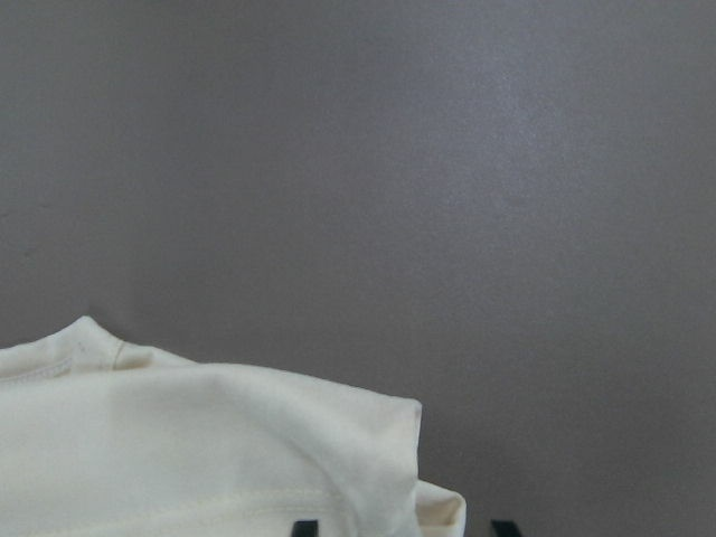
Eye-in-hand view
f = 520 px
Q1. How far does the camera sit from the spot at pixel column 112, row 197?
A1. 217 millimeters

Q2. what is distance of the spot at pixel column 432, row 440 to the camera
A2. 185 millimeters

Q3. Range to the spot at pixel column 125, row 229?
A3. 213 millimeters

Q4. How far is the spot at pixel column 329, row 299 from me, looking through this camera?
A4. 199 millimeters

Q5. what depth is the spot at pixel column 248, row 238 at
A5. 207 millimeters

Q6. Where along the depth axis is the spot at pixel column 191, row 265, counting from the camera?
A6. 207 millimeters

